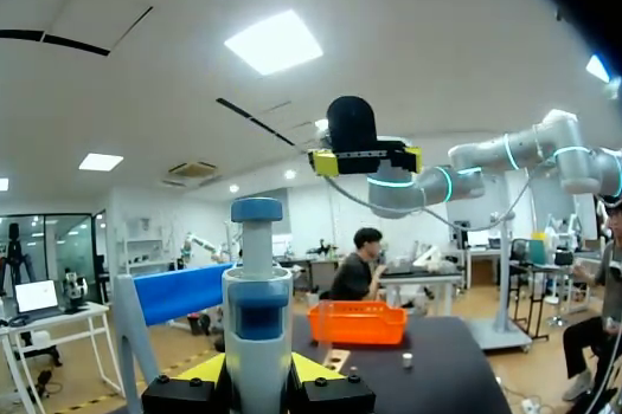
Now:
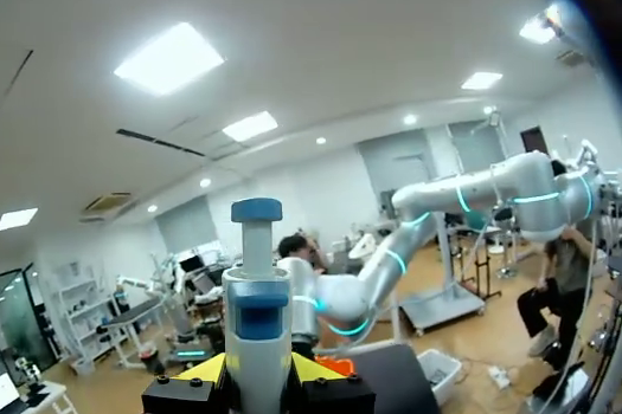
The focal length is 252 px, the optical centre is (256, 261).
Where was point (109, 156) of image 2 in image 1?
[204, 123]
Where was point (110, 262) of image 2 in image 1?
[182, 228]
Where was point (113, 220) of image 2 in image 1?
[193, 189]
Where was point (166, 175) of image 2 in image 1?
[254, 157]
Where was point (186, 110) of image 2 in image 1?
[284, 94]
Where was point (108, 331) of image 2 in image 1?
hidden
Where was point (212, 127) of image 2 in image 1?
[306, 117]
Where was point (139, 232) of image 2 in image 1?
[216, 208]
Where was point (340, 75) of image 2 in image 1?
[428, 88]
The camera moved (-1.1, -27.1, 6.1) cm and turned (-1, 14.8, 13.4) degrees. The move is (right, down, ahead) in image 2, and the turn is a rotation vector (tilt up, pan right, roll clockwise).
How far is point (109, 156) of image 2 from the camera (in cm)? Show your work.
In image 1: (204, 123)
Lens distortion: too large to triangulate
Depth ≈ 228.2 cm
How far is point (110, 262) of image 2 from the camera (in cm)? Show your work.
In image 1: (182, 228)
Lens distortion: too large to triangulate
Depth ≈ 479.7 cm
